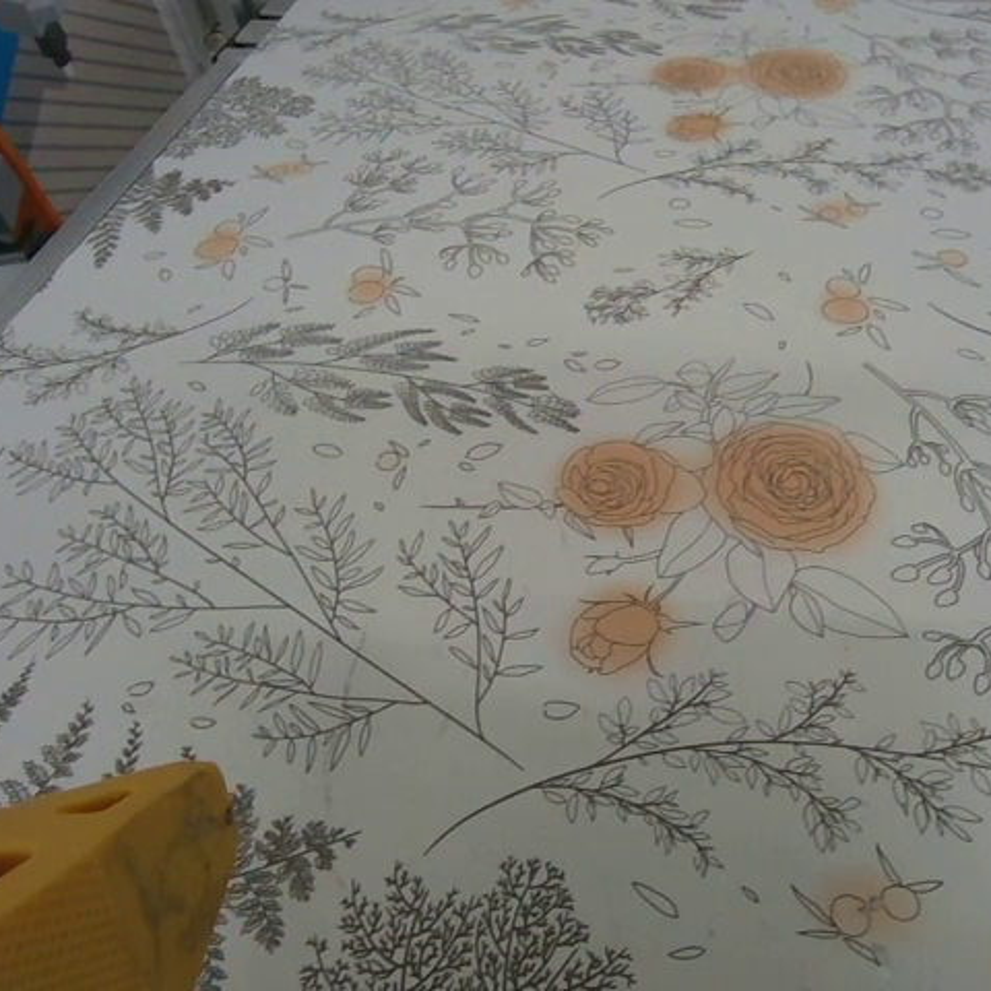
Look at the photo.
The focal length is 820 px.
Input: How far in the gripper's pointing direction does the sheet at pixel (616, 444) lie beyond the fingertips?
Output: 0.121 metres
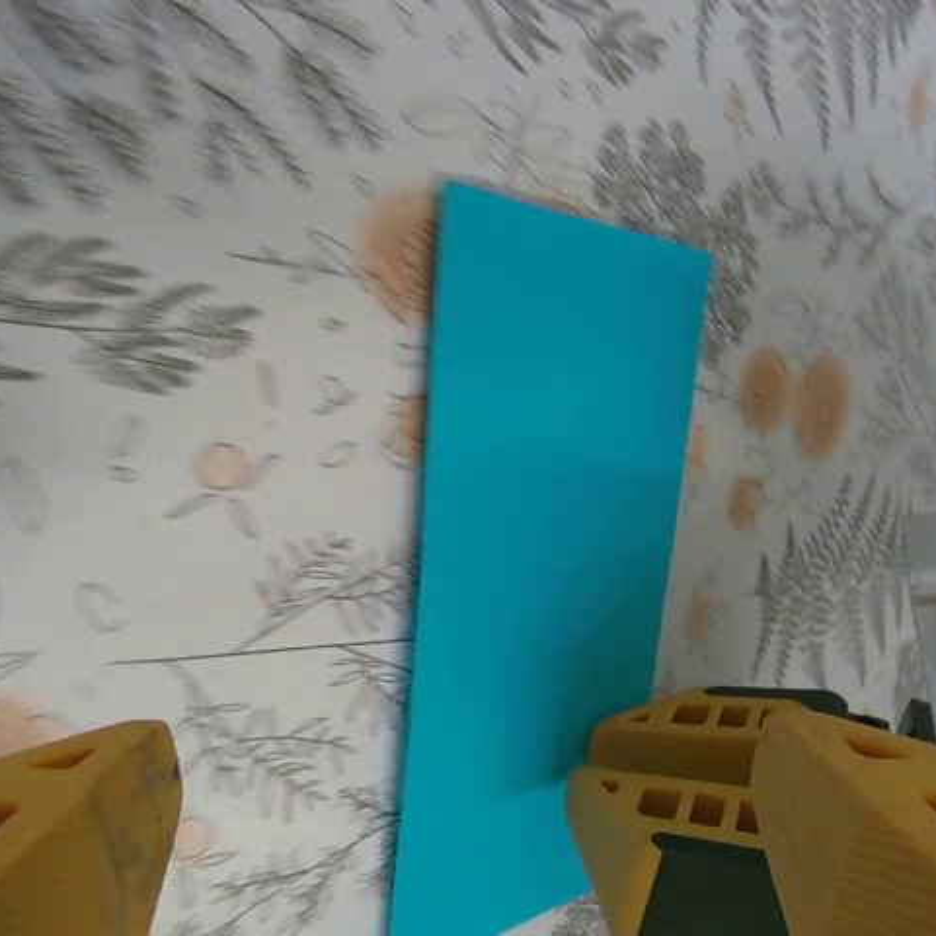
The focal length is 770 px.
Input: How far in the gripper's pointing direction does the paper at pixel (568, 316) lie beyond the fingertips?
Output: 0.128 metres
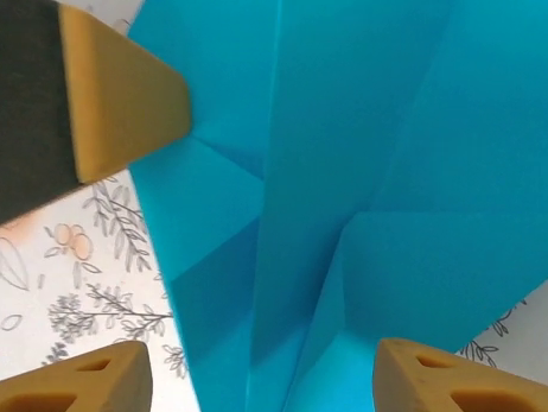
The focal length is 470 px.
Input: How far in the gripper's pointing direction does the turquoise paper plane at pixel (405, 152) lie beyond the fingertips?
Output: 0.041 metres
